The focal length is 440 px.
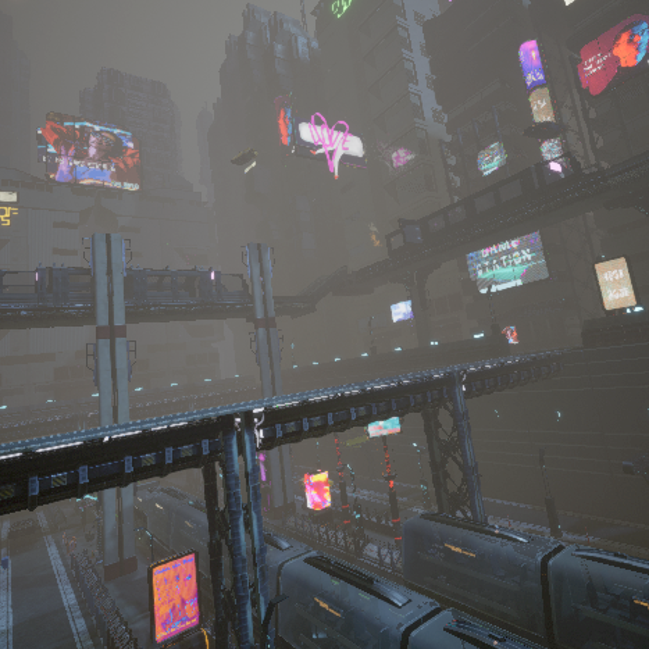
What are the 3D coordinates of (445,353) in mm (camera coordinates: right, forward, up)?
(12157, 43949, -2751)

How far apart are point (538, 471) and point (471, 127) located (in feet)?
132

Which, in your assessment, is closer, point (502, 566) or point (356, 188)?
point (502, 566)

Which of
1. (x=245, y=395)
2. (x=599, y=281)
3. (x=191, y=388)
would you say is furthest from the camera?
(x=191, y=388)

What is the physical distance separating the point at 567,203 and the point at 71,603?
46.1 m

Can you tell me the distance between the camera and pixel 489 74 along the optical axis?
4936 cm

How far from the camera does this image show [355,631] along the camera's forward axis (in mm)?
17118

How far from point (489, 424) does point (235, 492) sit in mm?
28217

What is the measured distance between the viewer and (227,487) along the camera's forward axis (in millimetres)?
18425

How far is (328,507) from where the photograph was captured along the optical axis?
4277 cm

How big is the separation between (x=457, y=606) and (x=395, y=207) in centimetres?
5788

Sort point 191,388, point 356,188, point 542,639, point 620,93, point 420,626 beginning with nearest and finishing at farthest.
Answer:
point 420,626 < point 542,639 < point 620,93 < point 356,188 < point 191,388

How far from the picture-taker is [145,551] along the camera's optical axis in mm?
44947

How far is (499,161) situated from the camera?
46.5 m

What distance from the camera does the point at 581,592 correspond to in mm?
18307

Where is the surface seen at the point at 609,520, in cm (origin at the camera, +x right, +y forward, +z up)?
(2024, 3146, -1374)

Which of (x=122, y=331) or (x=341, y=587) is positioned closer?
(x=341, y=587)

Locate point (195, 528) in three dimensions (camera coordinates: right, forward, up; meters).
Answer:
(-8.23, 31.02, -13.07)

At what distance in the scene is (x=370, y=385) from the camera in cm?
2202

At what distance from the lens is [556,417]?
34.6 meters

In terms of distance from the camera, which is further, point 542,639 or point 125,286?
point 125,286

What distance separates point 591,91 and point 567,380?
2704 cm

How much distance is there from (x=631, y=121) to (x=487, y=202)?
16570 mm
